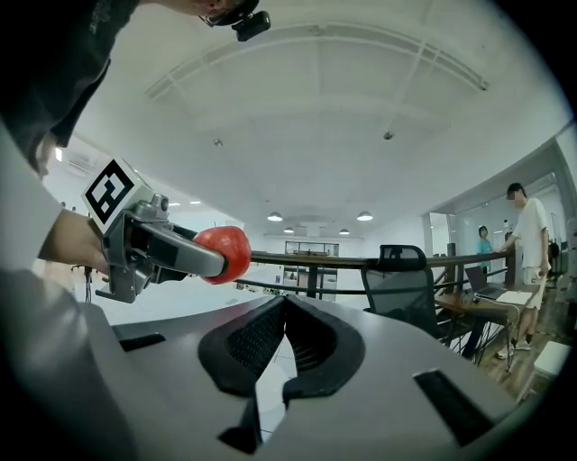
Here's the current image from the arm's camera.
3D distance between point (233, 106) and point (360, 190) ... 4.30 metres
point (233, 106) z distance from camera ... 1.94 metres
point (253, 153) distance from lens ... 3.16 metres
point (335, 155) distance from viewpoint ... 3.05 metres
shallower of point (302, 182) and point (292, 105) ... Point (292, 105)
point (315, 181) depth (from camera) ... 4.12 metres
